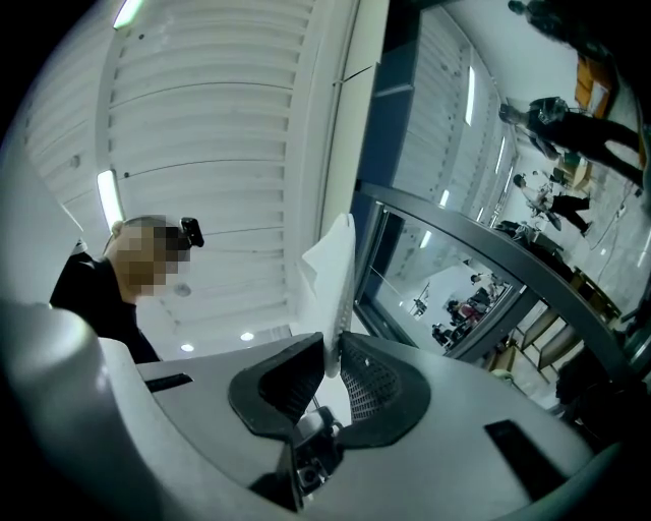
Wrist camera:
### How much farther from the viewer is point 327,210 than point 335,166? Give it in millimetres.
232mm

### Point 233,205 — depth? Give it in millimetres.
1369mm

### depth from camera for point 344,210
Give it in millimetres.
1101mm

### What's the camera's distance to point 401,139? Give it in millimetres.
876mm

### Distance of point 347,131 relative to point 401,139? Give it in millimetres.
389mm

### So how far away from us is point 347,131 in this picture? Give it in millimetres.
913mm

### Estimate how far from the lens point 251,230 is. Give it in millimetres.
1610mm

